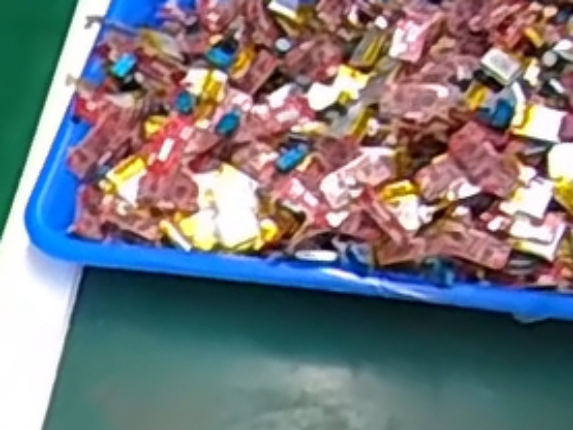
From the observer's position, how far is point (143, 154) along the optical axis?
542 mm

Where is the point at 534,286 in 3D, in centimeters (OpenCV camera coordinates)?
(10.6, 3.1, 50.2)

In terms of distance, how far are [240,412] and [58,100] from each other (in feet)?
0.60

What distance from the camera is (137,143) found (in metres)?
0.56

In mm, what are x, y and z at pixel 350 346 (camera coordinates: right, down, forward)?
(28, 56, 504)

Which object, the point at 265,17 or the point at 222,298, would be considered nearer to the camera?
the point at 222,298

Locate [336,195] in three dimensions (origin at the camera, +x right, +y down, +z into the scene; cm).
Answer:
(2.2, -0.9, 51.2)

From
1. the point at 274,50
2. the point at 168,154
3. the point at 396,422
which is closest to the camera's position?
the point at 396,422

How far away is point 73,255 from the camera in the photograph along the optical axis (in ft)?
1.69

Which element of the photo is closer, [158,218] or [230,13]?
[158,218]

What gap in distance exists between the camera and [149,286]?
0.51 m

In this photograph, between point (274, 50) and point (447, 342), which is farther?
point (274, 50)

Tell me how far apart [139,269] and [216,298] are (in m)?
0.04

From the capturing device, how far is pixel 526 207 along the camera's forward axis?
505mm

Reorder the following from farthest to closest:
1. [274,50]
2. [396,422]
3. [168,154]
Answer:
[274,50], [168,154], [396,422]

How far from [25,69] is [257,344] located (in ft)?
0.80

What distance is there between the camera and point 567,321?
0.49 meters

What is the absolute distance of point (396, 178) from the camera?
0.52 meters

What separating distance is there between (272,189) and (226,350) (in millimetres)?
75

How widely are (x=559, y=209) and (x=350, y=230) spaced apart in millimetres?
90

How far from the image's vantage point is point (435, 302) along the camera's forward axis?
500mm

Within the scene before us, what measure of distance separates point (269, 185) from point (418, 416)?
0.12 m

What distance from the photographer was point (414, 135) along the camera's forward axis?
0.52m
